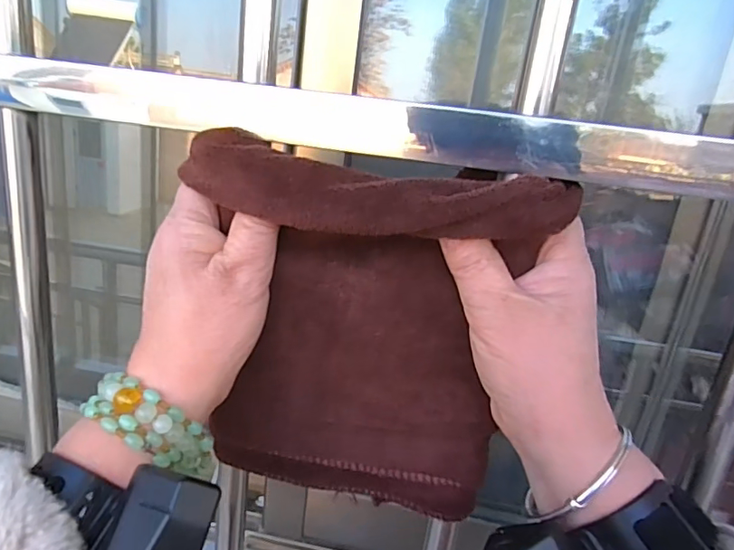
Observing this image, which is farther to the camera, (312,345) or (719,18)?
(719,18)

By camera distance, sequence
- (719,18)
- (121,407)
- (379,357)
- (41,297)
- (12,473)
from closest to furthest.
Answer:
(12,473) → (121,407) → (379,357) → (41,297) → (719,18)

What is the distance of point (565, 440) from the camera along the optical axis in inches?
8.42

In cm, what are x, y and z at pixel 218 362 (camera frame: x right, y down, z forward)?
(-6.7, 3.9, 22.3)

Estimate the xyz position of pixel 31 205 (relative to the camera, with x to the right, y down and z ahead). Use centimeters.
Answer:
(-18.5, -3.8, 27.1)

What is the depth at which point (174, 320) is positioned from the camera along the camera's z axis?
217mm

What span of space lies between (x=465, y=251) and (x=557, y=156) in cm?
5.7

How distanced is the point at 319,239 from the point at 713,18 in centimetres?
37.5

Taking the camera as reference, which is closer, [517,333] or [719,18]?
[517,333]

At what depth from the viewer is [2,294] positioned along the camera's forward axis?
2.440ft

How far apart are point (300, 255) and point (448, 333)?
8.0 centimetres

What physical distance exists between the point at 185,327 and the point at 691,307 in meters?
0.386

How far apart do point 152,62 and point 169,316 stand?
52.5 cm

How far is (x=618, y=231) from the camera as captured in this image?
430 millimetres

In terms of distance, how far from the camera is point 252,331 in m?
0.233

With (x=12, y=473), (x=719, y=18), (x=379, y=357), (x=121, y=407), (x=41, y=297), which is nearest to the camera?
(x=12, y=473)

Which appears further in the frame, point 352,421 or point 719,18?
point 719,18

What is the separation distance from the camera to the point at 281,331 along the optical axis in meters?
0.252

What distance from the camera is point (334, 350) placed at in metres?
0.251

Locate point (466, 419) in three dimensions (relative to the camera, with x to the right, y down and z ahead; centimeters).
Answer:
(5.0, 7.3, 25.6)

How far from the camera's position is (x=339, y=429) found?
0.871ft

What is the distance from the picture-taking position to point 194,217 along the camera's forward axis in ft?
0.768

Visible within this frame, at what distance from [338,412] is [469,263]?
105mm
